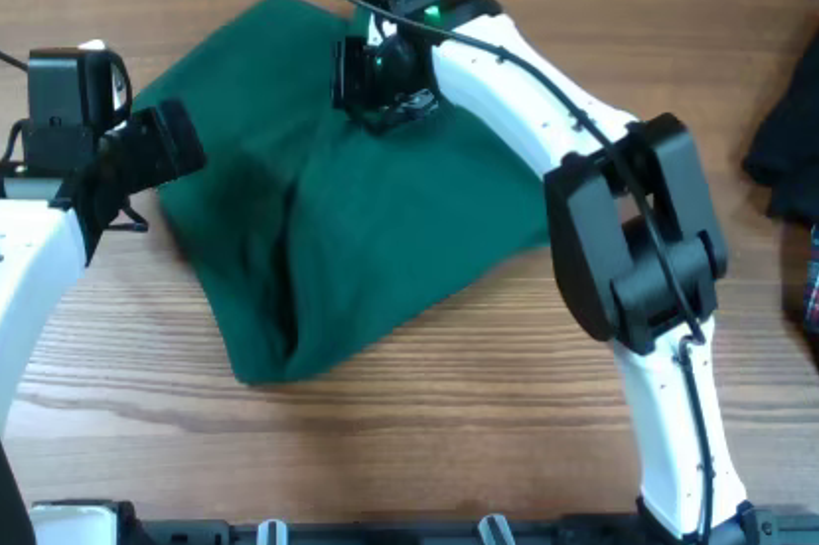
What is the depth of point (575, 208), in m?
0.534
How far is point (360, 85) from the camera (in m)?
0.861
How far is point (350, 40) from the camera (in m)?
0.862
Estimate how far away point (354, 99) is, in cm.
85.8
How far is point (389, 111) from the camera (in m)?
0.884
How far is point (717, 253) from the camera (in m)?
0.567
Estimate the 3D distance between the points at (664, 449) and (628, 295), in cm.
14.5
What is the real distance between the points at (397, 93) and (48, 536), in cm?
47.8
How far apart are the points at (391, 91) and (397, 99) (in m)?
0.020
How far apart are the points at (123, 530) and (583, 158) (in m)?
0.445
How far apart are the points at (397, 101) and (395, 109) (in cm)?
1.3
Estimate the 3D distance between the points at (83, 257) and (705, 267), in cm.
40.2
